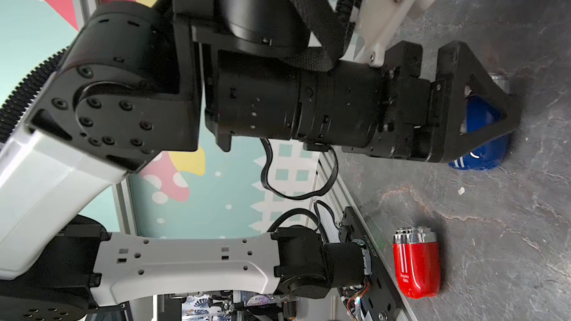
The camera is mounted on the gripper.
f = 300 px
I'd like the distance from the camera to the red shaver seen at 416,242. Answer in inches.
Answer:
11.9
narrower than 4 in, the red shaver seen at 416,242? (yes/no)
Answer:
yes
